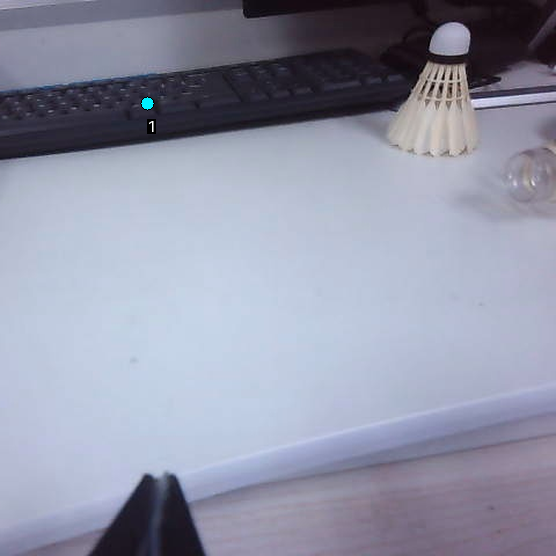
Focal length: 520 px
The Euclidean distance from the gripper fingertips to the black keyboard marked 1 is 15.7 in.
